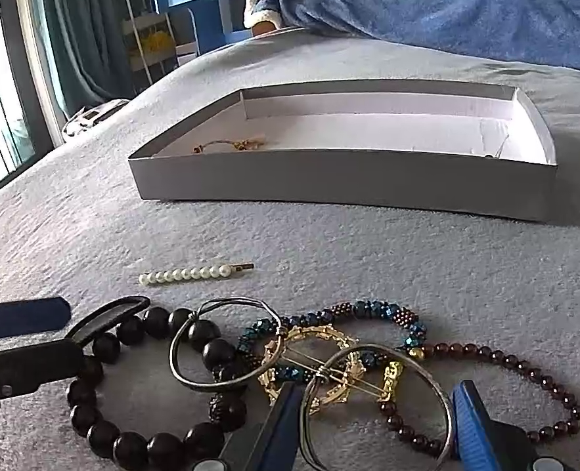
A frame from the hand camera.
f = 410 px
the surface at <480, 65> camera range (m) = 0.588
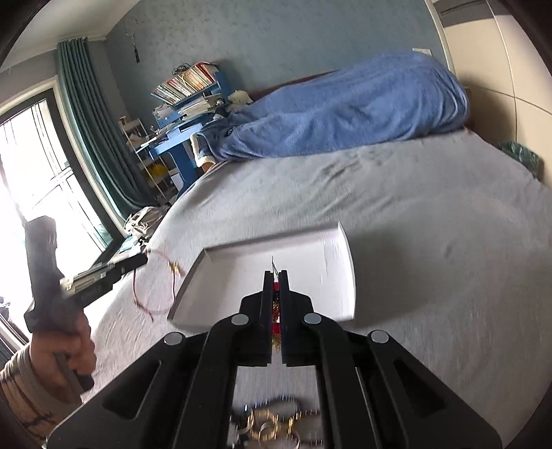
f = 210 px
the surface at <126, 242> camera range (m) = 1.656
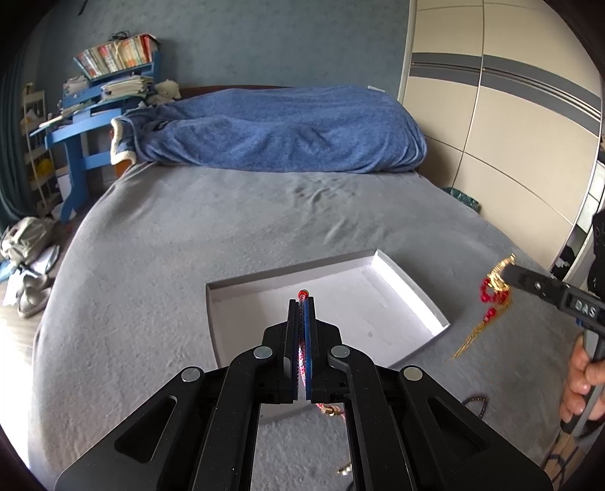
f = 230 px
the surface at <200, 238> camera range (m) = 0.433
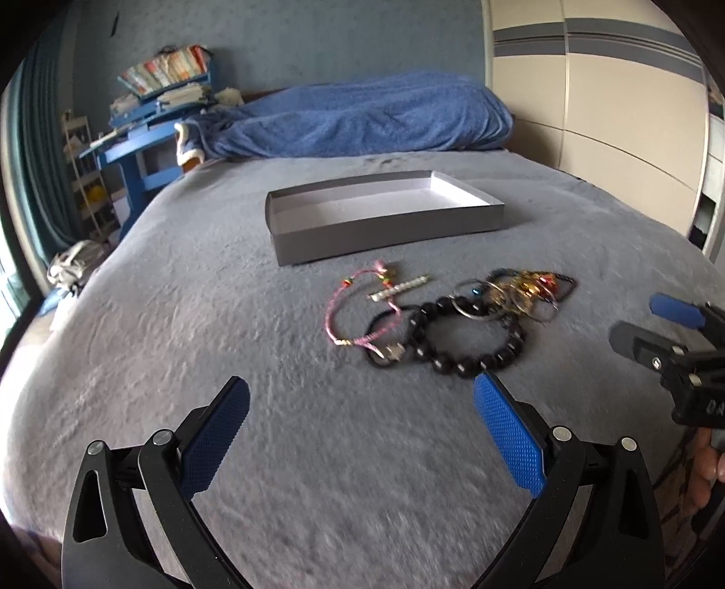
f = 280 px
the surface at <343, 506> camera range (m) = 0.103
